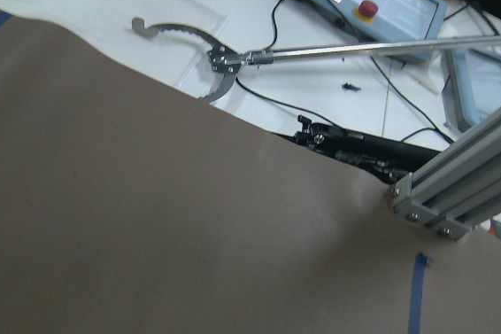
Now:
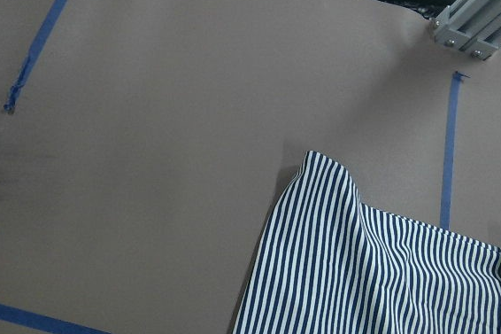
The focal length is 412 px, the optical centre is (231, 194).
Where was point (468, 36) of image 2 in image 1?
[435, 213]
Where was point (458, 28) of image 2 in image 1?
[423, 202]
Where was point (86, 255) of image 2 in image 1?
out of view
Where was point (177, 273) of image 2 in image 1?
out of view
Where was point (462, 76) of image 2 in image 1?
[428, 260]
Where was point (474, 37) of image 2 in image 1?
[443, 214]
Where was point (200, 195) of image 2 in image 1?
out of view
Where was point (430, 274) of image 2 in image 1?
out of view
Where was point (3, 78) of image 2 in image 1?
out of view
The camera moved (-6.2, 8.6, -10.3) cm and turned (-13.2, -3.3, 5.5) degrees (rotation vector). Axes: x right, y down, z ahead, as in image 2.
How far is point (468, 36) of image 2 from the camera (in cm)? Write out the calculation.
Match in image 1: (435, 213)
Lens distortion: small
Corrected for the turn = (435, 213) rotated by (13.2, 3.3, -5.5) degrees = (467, 94)
Parallax in y = 94 - 36 = 58 px
Pixels from centre = 94 - 194 = -100 px
Depth = (focal length * move down - pixels from centre * move ahead) / parallax = (412 * 8.6 - (-100) * (-10.3)) / 58 = (3543.2 - 1030) / 58 = 2513.2 / 58 = 43.3 cm
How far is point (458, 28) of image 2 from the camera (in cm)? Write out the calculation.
Match in image 1: (423, 202)
Lens distortion: small
Corrected for the turn = (423, 202) rotated by (13.2, 3.3, -5.5) degrees = (454, 84)
Parallax in y = 84 - 28 = 56 px
Pixels from centre = 84 - 194 = -110 px
Depth = (focal length * move down - pixels from centre * move ahead) / parallax = (412 * 8.6 - (-110) * (-10.3)) / 56 = (3543.2 - 1133) / 56 = 2410.2 / 56 = 43.0 cm
